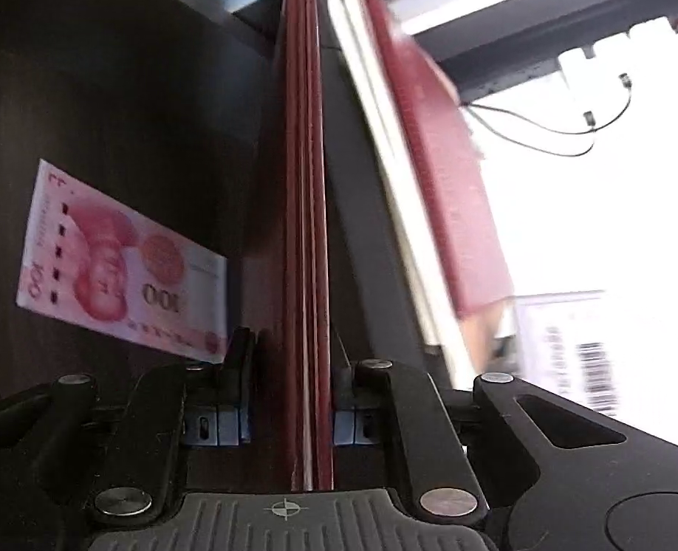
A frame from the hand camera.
Could you check if point (385,511) is closer to the camera than 5.8 inches? Reply YES or NO. YES
Could you check if point (610,380) is closer to the camera than 6 inches? Reply YES or NO. NO
Could you check if point (572,254) is closer to the camera than 11 inches? Reply YES or NO. NO
Could you check if point (572,221) is closer to the camera than 10 inches? Reply YES or NO. NO
Could you check if point (156,436) is closer to the camera than 4.2 inches? Reply YES or NO. YES
Could you check if point (646,356) is closer to the camera than 40 inches? Reply YES or NO. YES
What's the z-distance of point (557,251) from the camera? approximately 28.2 inches
